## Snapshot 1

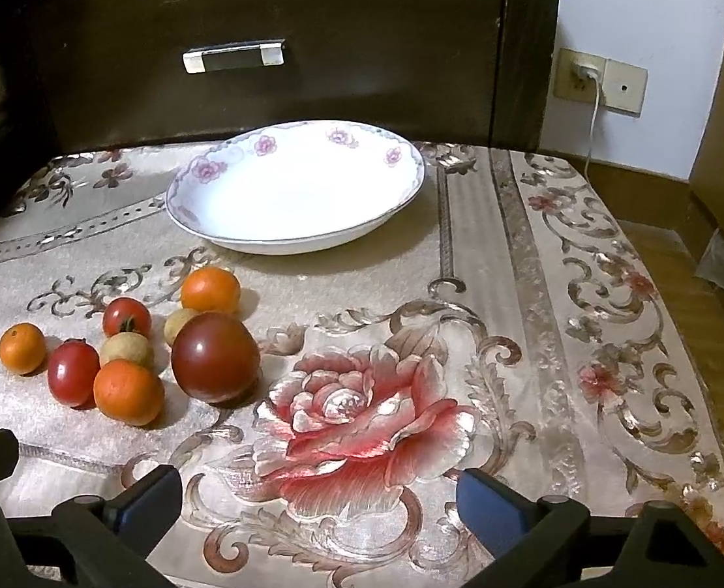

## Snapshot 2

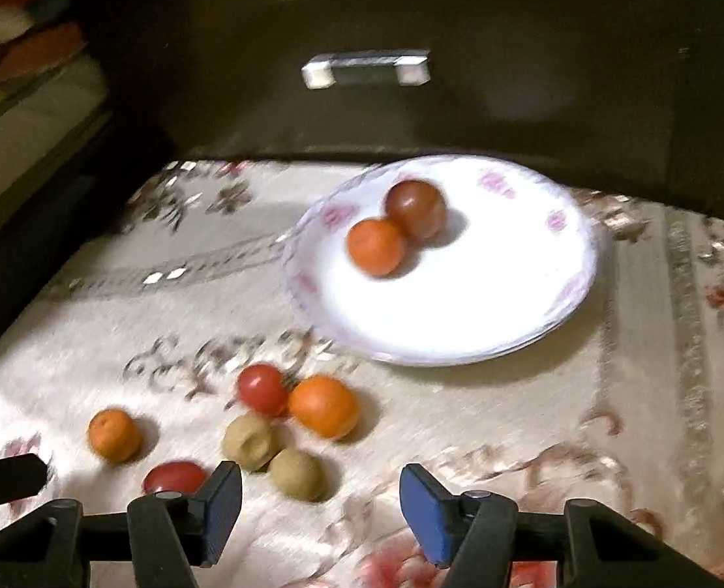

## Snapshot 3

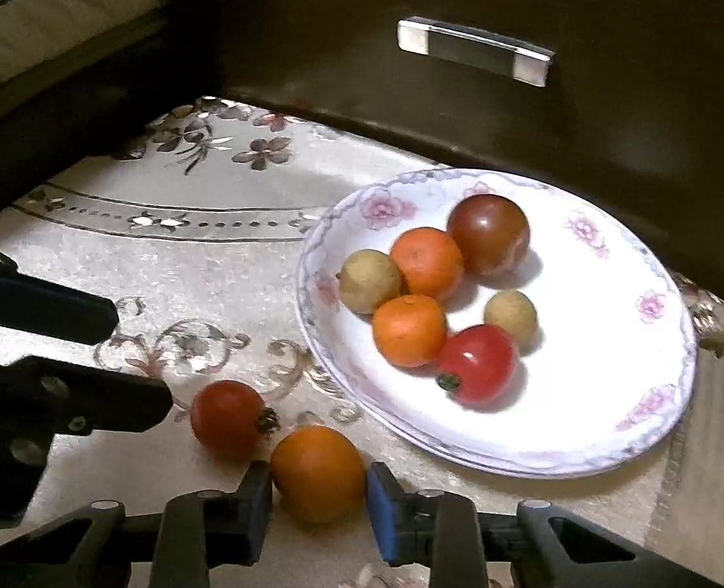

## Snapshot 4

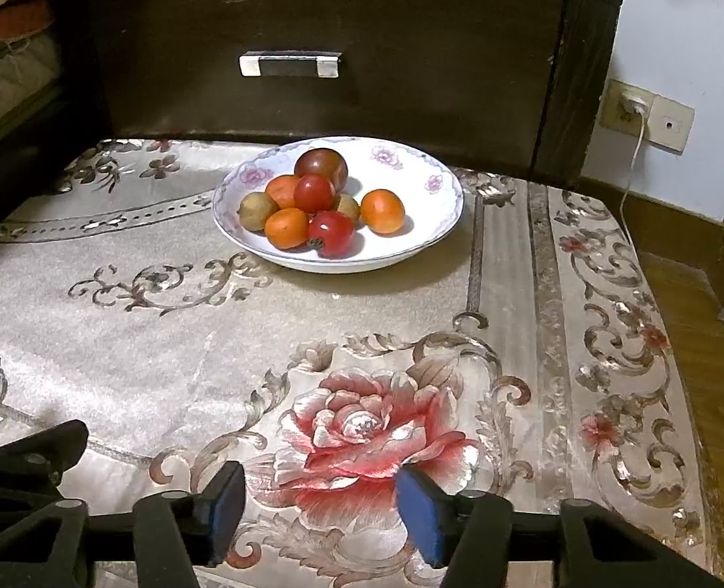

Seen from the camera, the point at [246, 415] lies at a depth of 0.238 m.
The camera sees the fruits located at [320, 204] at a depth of 0.327 m.
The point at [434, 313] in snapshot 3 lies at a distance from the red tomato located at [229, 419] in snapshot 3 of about 0.087 m.
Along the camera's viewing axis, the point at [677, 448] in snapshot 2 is 0.187 m out.
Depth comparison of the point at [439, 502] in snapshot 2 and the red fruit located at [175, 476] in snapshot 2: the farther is the red fruit located at [175, 476] in snapshot 2.
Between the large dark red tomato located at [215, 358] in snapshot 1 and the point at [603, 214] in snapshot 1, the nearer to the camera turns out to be the large dark red tomato located at [215, 358] in snapshot 1.
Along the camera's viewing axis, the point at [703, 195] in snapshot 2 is 0.292 m out.
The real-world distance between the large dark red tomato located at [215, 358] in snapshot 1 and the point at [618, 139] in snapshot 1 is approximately 0.842 m.
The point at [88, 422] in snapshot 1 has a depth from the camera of 0.209 m.
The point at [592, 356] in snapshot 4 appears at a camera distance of 0.272 m.
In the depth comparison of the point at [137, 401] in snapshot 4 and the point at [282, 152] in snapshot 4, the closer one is the point at [137, 401] in snapshot 4.
